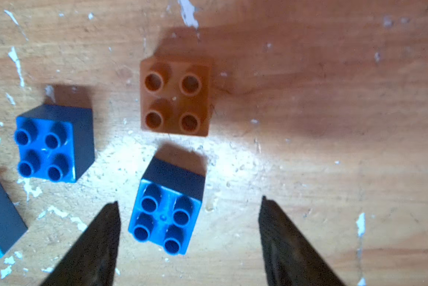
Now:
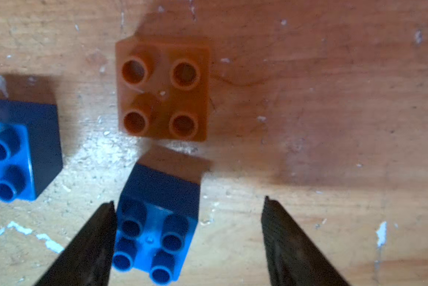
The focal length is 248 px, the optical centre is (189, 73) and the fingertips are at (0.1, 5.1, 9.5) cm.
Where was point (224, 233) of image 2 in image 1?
[225, 220]
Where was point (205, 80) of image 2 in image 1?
[206, 89]
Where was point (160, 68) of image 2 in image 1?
[172, 80]
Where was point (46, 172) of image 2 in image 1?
[82, 163]
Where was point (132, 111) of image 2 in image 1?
[151, 111]
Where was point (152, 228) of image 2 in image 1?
[165, 207]
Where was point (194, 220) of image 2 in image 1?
[199, 202]
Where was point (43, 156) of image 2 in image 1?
[80, 150]
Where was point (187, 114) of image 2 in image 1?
[192, 114]
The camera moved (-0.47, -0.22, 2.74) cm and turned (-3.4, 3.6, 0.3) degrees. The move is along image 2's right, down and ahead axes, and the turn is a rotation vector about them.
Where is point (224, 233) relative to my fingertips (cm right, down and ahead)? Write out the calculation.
Match in image 1: (225, 220)
Lens distortion: small
Corrected for the turn = (225, 220) rotated by (3.4, -3.6, -0.3) degrees = (209, 200)
Shift in y = 200 - 233 = -33 px
Pixels from centre = 200 - 73 = 127 px
Depth = (focal length · move down - pixels from centre · move ahead) / shift = (248 · (-0.22) - 127 · 2.74) / (-33) = (-54.56 - 347.98) / (-33) = -402.54 / (-33) = 12.2 cm
Right of the camera ≈ 1.7 cm
Down from the camera ≈ 7.3 cm
Offset = (right, down, depth) - fingertips = (1.7, 7.3, 12.2) - (0.1, 5.1, 9.5) = (1.6, 2.2, 2.7) cm
Between the fingers? no
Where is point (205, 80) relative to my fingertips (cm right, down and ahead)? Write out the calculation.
Match in image 1: (206, 89)
Lens distortion: small
Corrected for the turn = (206, 89) rotated by (3.4, -3.6, -0.3) degrees = (190, 74)
Shift in x = 190 - 205 = -15 px
Pixels from centre = 190 - 189 = 1 px
Depth = (focal length · move right - pixels from centre · move ahead) / shift = (248 · (-0.47) - 1 · 2.74) / (-15) = (-116.56 - 2.74) / (-15) = -119.3 / (-15) = 8.0 cm
Right of the camera = (x - centre x) · depth / focal length = (205 - 189) · 8.0 / 248 = 0.5 cm
Down from the camera = (y - centre y) · depth / focal length = (80 - 73) · 8.0 / 248 = 0.2 cm
Offset = (right, down, depth) - fingertips = (0.5, 0.2, 8.0) - (0.1, 5.1, 9.5) = (0.4, -4.9, -1.5) cm
Between the fingers? no
